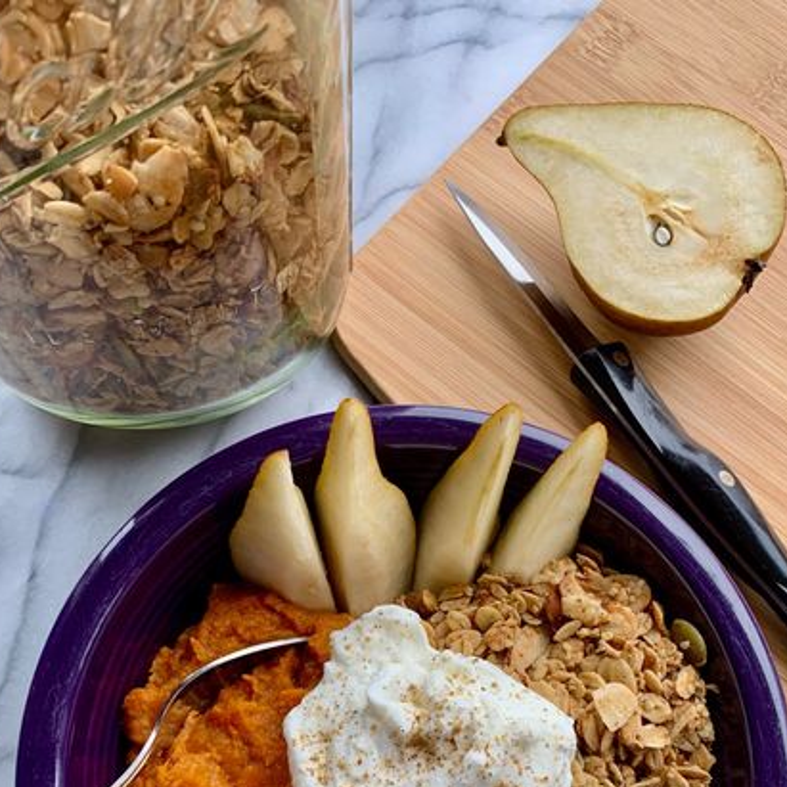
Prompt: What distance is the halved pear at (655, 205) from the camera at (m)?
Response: Roughly 0.569 m.

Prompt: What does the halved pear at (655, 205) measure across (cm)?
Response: Roughly 5.9 cm.

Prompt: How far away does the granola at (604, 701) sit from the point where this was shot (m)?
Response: Roughly 0.515 m.

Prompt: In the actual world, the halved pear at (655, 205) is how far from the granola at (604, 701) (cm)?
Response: Roughly 13.6 cm.

